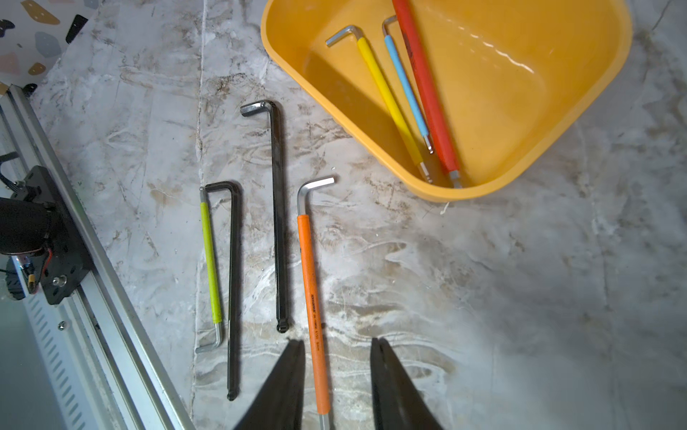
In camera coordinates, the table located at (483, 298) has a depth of 190 mm.
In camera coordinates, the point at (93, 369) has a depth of 273 mm.
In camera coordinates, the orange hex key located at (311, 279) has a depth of 220 mm.
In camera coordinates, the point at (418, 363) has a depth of 194 mm.
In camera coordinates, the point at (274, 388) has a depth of 69 mm.
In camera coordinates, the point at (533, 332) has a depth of 178 mm.
